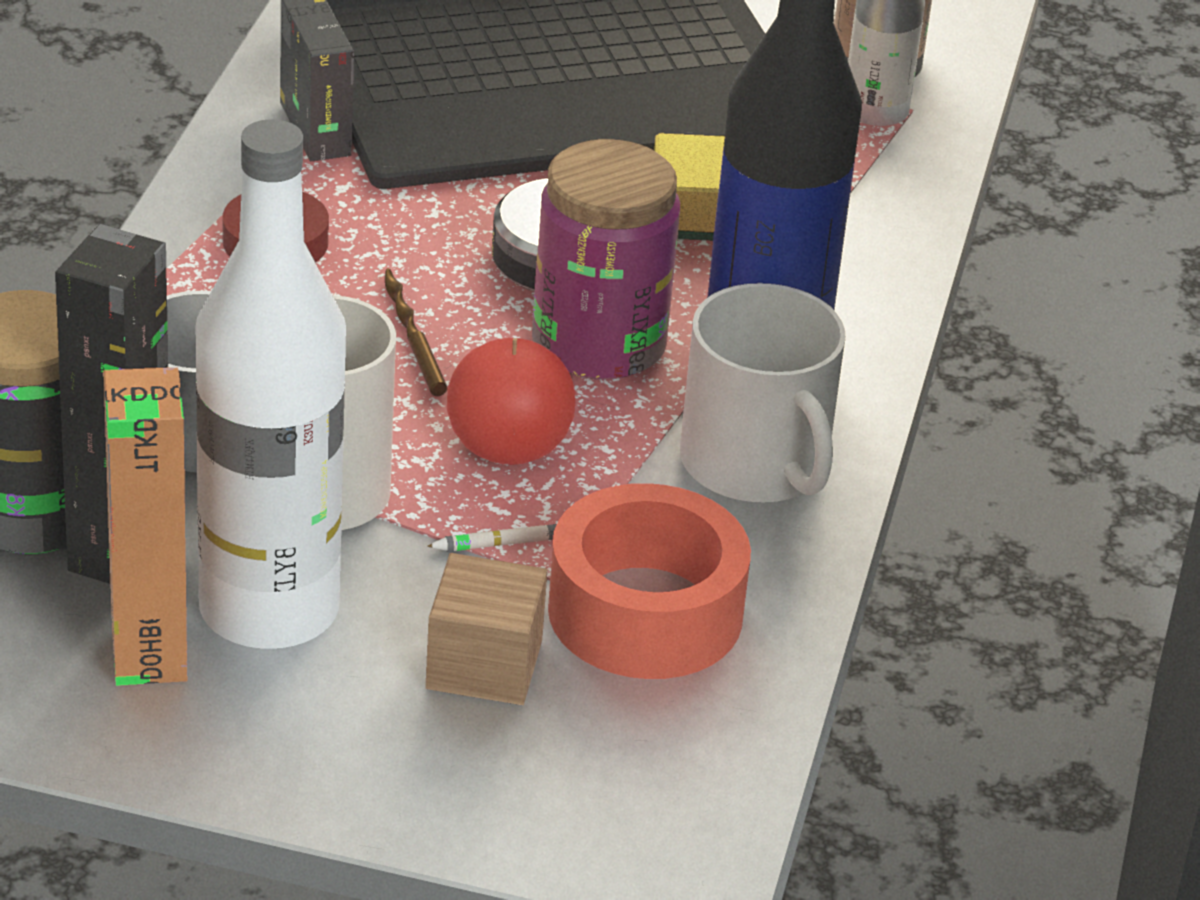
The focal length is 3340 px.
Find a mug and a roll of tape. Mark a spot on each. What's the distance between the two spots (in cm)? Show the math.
Mug: pixel (757, 410), depth ~ 186.7 cm
Roll of tape: pixel (643, 618), depth ~ 175.8 cm
Offset across the image ~ 12.8 cm
Depth offset = 186.7 - 175.8 = 10.9 cm
Straight-line distance = sqrt(offset across the image**2 + depth offset**2) = sqrt(12.8**2 + 10.9**2) = 16.8 cm
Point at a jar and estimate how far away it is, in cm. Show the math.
Location: (606, 258)
Edge pixels: (596, 378), (615, 140)
Apparent span = sqrt((615 - 596)**2 + (378 - 140)**2) = 239 px
Actual span ~ 14.1 cm
Depth = focal length * actual span / apparent span = 3340 * 14.1 / 239 = 197.0 cm
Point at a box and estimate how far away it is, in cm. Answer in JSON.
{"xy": [316, 78], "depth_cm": 210.6}
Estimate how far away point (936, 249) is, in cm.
211.8
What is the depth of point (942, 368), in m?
3.06
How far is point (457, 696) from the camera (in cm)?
176.4
